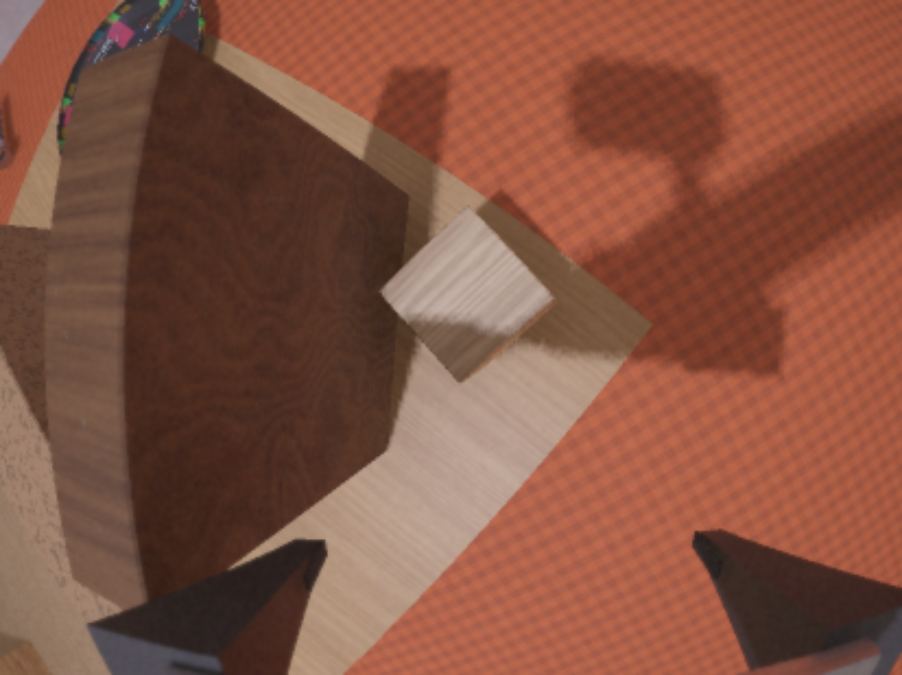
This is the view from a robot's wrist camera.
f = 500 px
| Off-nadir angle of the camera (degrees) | 13 |
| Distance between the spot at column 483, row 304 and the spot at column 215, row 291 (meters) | 0.10 |
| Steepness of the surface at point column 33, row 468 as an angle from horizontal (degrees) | 0 |
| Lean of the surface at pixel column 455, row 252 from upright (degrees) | 90 |
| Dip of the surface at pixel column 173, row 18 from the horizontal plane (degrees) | 1 |
